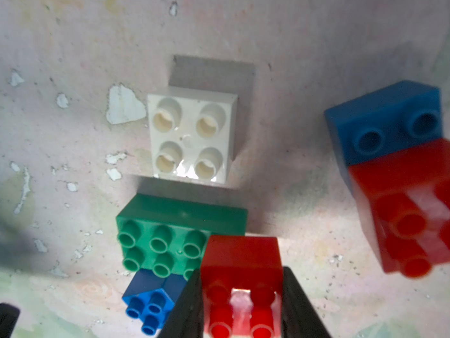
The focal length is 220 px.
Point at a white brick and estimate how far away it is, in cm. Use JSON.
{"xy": [192, 135], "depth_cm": 8.4}
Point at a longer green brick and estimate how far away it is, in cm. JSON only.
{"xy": [172, 240], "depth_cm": 11.0}
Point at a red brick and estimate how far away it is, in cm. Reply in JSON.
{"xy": [241, 262], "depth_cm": 8.6}
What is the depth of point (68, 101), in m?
0.108
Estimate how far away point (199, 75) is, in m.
0.095
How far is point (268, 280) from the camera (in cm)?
8.4
